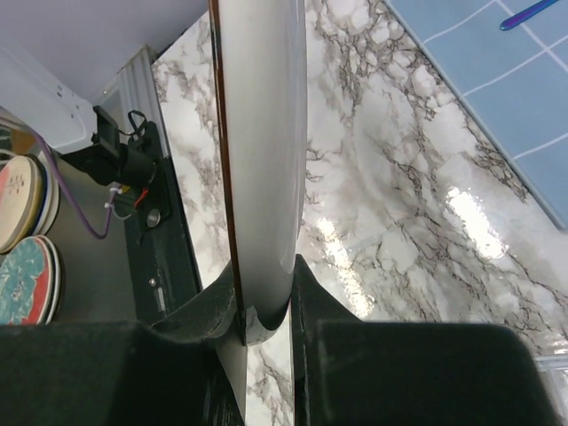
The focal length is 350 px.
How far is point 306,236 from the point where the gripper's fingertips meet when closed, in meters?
0.265

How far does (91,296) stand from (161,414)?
65.0cm

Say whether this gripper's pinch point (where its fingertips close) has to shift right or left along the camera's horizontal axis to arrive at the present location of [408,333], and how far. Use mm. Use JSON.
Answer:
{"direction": "right", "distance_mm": 18}

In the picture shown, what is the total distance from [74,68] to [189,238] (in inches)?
18.58

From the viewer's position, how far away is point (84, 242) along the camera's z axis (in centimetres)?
64.6

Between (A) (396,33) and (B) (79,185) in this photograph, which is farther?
(B) (79,185)

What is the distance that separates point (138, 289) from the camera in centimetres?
54.2

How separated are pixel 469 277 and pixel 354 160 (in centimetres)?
17.3

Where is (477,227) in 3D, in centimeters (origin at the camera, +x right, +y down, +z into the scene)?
(17.7, 1.2, 32.2)

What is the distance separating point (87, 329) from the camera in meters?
0.034

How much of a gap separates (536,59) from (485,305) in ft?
0.775

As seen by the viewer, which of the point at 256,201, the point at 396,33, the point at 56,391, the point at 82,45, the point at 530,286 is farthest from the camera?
the point at 82,45

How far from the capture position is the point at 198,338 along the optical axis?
0.213 feet

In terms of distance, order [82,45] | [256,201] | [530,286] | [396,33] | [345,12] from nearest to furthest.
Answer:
[256,201], [530,286], [396,33], [345,12], [82,45]

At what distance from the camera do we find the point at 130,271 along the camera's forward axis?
0.563 metres

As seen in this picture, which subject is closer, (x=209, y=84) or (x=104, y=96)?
(x=209, y=84)

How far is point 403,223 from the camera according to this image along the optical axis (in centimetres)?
35.8

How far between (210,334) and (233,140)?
0.037 meters

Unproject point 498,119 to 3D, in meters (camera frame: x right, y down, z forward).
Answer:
(0.202, -0.091, 0.328)

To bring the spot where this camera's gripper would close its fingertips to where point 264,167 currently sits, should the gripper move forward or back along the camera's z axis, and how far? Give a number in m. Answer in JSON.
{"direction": "back", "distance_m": 0.084}

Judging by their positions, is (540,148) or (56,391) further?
(540,148)

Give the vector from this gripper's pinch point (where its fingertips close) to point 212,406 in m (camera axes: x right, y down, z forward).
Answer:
(-0.008, 0.016, -0.084)

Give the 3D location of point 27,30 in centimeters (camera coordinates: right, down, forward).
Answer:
(-45.9, -32.6, 61.1)

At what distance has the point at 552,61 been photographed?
318 mm

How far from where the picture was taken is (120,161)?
509mm

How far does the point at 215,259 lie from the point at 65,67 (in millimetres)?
539

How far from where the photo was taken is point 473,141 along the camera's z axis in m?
0.340
